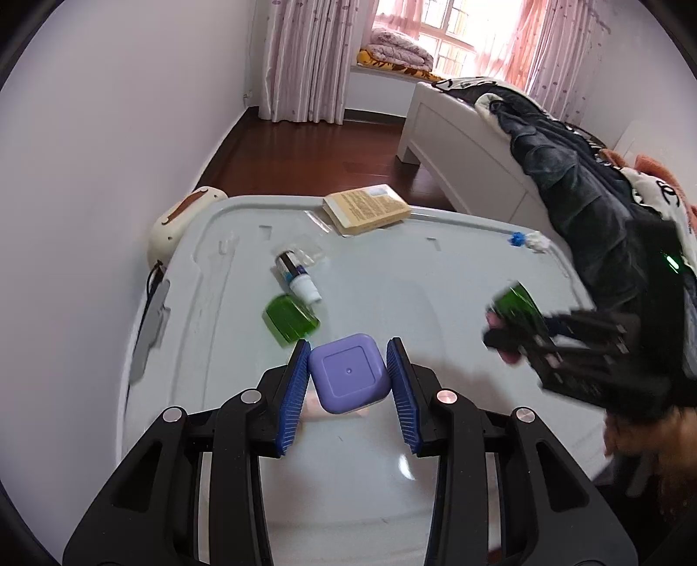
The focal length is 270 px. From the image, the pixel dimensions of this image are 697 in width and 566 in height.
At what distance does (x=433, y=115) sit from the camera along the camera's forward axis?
3.205 feet

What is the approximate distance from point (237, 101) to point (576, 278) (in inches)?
67.65

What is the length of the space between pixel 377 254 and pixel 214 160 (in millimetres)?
1049

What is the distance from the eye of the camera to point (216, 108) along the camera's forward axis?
34.83 inches

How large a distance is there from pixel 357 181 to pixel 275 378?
119.9 centimetres

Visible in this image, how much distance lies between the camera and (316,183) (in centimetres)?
112.3

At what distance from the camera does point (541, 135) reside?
52.8cm

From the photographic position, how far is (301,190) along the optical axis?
1.073m

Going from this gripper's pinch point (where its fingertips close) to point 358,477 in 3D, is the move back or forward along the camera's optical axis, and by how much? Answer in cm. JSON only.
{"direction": "forward", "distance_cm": 3.9}

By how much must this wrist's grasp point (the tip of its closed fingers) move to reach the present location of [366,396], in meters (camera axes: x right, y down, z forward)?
(0.007, 0.012, -0.026)

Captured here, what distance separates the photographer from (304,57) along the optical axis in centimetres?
117.3

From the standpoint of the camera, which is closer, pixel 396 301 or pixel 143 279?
pixel 396 301

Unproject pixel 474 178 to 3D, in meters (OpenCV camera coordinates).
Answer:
(0.416, -0.354, 0.787)

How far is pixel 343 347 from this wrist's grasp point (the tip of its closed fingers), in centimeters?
1.8

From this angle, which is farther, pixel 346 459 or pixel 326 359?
pixel 346 459

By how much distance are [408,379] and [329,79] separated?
185.0 cm

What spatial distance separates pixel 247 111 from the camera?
1436 mm

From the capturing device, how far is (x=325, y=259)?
308 mm

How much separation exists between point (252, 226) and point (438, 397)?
0.310 m

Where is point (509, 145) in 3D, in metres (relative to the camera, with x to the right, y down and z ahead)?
(0.408, -0.354, 0.532)

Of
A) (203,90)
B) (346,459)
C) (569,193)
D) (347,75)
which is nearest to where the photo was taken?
(346,459)

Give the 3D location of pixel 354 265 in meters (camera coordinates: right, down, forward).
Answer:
(0.004, -0.020, 0.310)

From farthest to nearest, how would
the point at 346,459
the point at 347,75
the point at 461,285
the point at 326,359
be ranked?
the point at 347,75 > the point at 461,285 > the point at 346,459 > the point at 326,359

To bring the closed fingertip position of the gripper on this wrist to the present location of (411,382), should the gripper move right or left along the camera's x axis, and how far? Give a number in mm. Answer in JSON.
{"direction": "right", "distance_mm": 21}

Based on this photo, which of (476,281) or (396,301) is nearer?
(396,301)

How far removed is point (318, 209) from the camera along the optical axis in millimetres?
358

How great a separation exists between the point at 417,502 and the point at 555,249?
0.501 m
